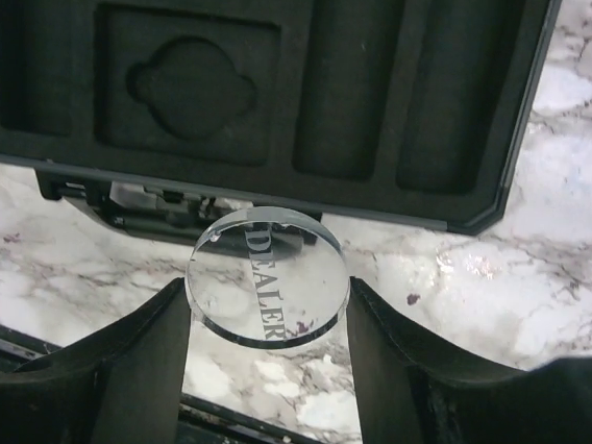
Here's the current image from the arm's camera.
Input: How far does the point at <287, 18> lie from the point of view of this shot?
Output: About 7.5 inches
Input: Looking at this photo, what's the depth of the marble desk at <536, 254>?
Output: About 10.5 inches
Input: The point at <273, 315> — depth?
Output: About 5.6 inches
Input: From the camera's point of view, is the black case at <296, 88> or the round dealer button at <267, 276> farther away?
Output: The black case
